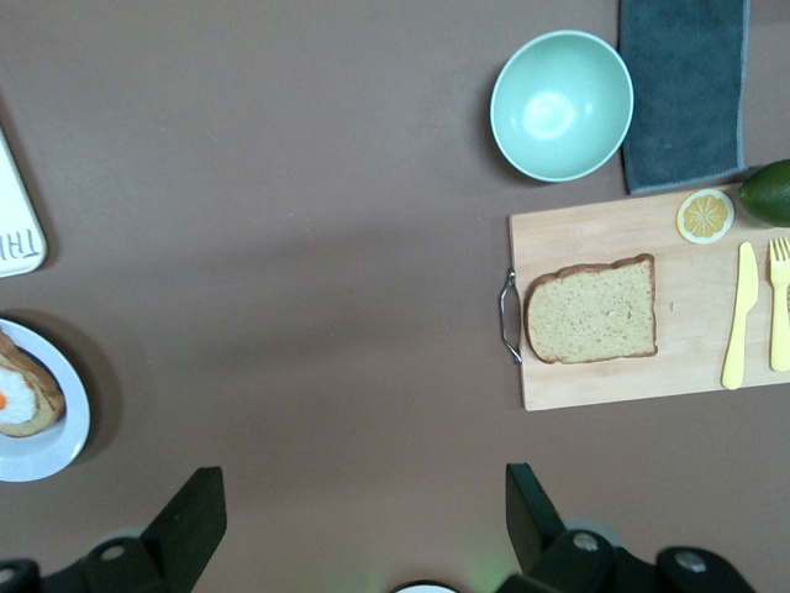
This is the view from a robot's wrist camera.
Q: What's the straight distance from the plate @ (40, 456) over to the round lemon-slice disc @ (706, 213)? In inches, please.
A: 33.1 in
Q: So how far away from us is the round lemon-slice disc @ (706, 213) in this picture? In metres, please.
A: 0.506 m
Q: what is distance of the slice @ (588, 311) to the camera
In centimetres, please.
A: 53.2 cm
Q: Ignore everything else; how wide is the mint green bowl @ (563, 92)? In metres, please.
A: 0.133 m
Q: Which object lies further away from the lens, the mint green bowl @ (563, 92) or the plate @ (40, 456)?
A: the plate
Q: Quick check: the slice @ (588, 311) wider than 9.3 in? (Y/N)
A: N
